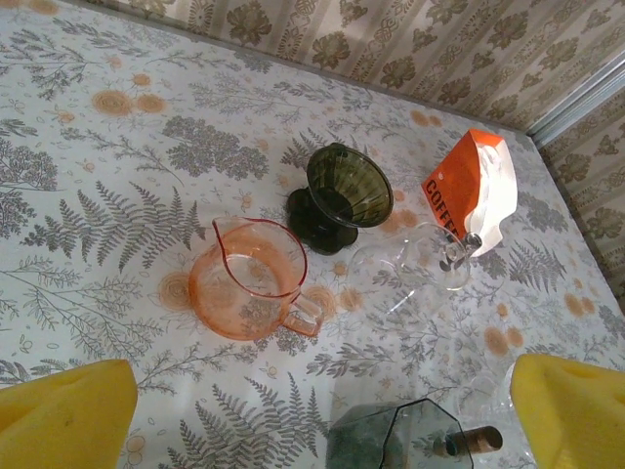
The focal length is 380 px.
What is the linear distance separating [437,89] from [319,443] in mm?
667

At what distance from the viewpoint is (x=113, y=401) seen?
85mm

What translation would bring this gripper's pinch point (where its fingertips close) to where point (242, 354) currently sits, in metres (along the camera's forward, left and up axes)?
(0.266, 0.071, -0.078)

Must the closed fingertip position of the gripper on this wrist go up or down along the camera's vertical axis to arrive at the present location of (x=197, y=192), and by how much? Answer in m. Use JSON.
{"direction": "up", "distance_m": 0.081}

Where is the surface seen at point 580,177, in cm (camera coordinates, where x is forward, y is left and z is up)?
(81.9, -57.6, 12.6)

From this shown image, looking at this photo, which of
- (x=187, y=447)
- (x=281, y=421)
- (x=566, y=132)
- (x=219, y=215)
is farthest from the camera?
(x=566, y=132)

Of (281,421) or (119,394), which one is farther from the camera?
(281,421)

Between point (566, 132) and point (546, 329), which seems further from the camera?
point (566, 132)

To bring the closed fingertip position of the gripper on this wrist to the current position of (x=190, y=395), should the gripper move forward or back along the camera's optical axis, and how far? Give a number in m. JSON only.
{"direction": "forward", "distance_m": 0.230}

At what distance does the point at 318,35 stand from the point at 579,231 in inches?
24.44

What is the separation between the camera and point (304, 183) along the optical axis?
497 mm

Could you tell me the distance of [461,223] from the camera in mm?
522

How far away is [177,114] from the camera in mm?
463

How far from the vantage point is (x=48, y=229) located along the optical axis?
1.112 feet

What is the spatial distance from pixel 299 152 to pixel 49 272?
32.0 centimetres

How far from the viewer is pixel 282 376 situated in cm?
36.5

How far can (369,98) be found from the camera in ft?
2.157

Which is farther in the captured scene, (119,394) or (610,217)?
(610,217)

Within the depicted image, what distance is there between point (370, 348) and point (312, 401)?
9.2 cm

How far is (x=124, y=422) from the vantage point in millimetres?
90

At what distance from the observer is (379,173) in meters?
0.442

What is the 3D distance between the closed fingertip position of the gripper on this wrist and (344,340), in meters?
0.329

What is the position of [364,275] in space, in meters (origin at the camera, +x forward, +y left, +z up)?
(0.467, -0.060, -0.049)

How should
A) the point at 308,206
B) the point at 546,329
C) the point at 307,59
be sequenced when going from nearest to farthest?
1. the point at 308,206
2. the point at 546,329
3. the point at 307,59

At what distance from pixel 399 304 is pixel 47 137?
42.6 cm

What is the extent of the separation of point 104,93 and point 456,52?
578 mm

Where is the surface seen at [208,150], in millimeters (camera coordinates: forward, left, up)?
(457, 129, 101)
